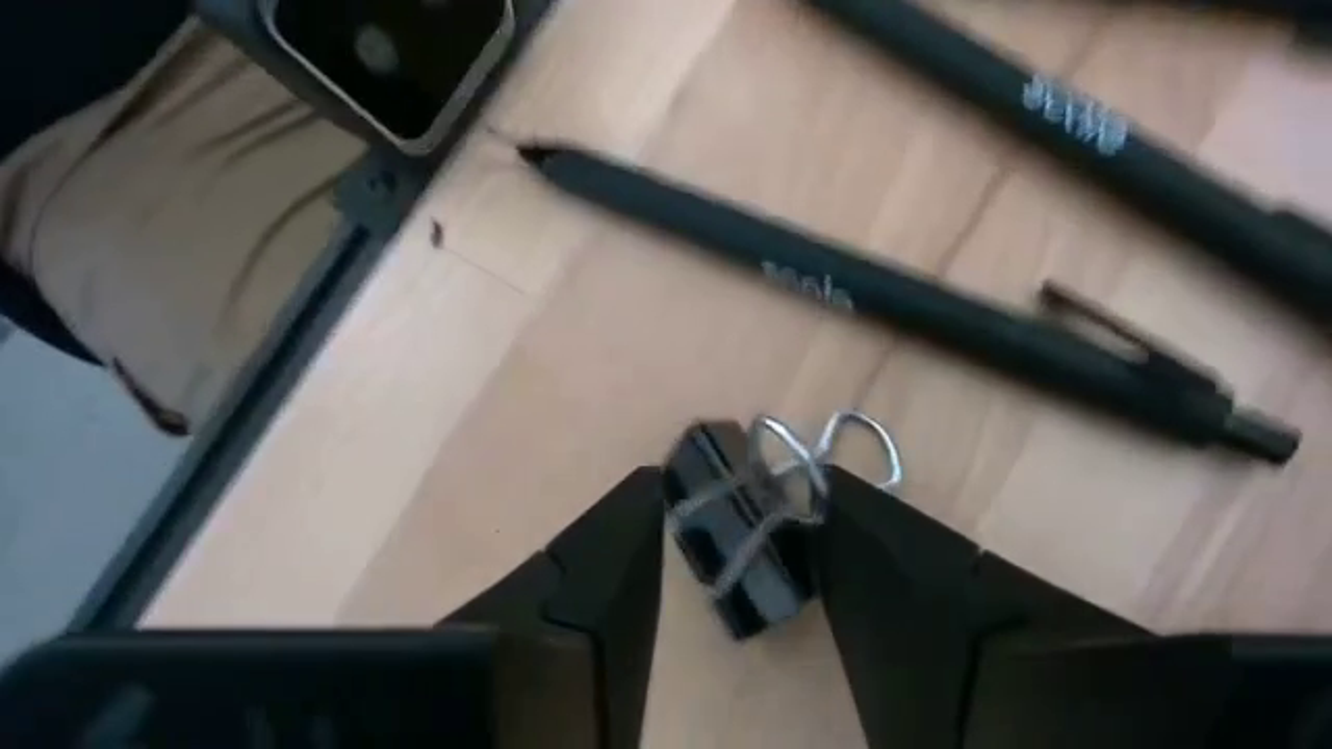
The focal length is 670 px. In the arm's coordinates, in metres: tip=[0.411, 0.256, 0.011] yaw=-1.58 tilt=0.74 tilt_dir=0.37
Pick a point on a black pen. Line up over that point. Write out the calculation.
Black pen: at (1149, 388)
Spot straight below the gripper: (733, 490)
Error right in the picture ≈ 0.064 m
Error up in the picture ≈ 0.014 m
Picture right, in the arm's axes = (cos(yaw), sin(yaw)) = (cos(-1.58), sin(-1.58)) = (-0.009, -1.000)
Picture up, in the arm's axes = (-sin(yaw), cos(yaw)) = (1.000, -0.009)
Move = error right * picture right + error up * picture up = 0.064 * (-0.009, -1.000) + 0.014 * (1.000, -0.009) = (0.013, -0.064) m
Goal = tip + move = (0.411, 0.256) + (0.013, -0.064) = (0.424, 0.192) m
Distance to move = sqrt(0.013^2 + (-0.064)^2) = 0.065 m
Lined up before moving (within 0.02 m)? 0.065 >= 0.02, so no
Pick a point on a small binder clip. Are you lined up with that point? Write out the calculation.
Small binder clip: at (737, 519)
Spot straight below the gripper: (733, 490)
Error right in the picture ≈ 0.001 m
Error up in the picture ≈ -0.005 m
Picture right, in the arm's axes = (cos(yaw), sin(yaw)) = (cos(-1.58), sin(-1.58)) = (-0.009, -1.000)
Picture up, in the arm's axes = (-sin(yaw), cos(yaw)) = (1.000, -0.009)
Move = error right * picture right + error up * picture up = 0.001 * (-0.009, -1.000) + (-0.005) * (1.000, -0.009) = (-0.005, -0.001) m
Goal = tip + move = (0.411, 0.256) + (-0.005, -0.001) = (0.406, 0.255) m
Distance to move = sqrt((-0.005)^2 + (-0.001)^2) = 0.005 m
Lined up (within 0.02 m)? 0.005 < 0.02, so yes
